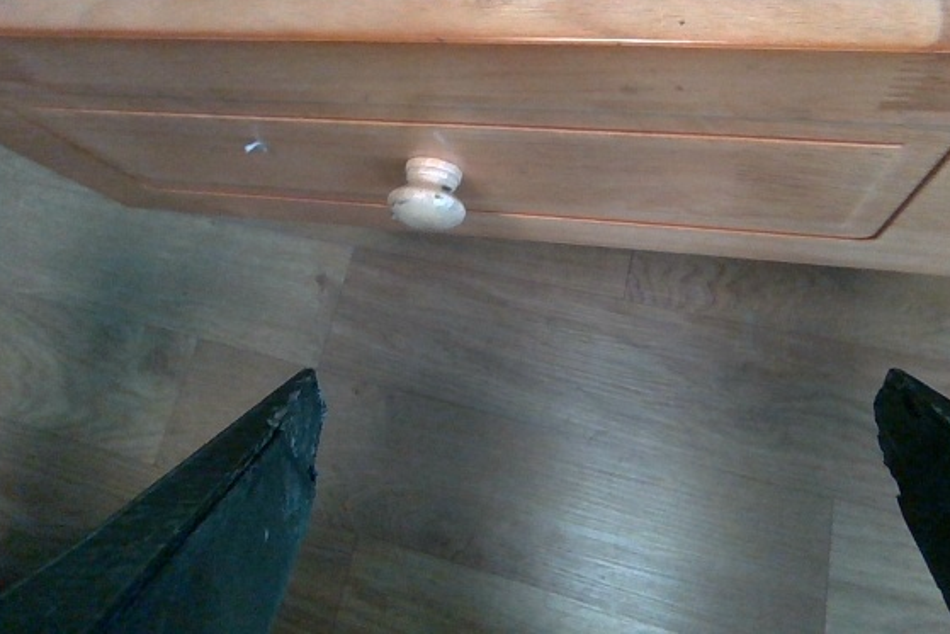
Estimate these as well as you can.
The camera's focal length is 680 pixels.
Q1. Measure how far the knob at pixel (429, 194) is from the gripper's fingertips. Measure in cm.
A1. 11.9 cm

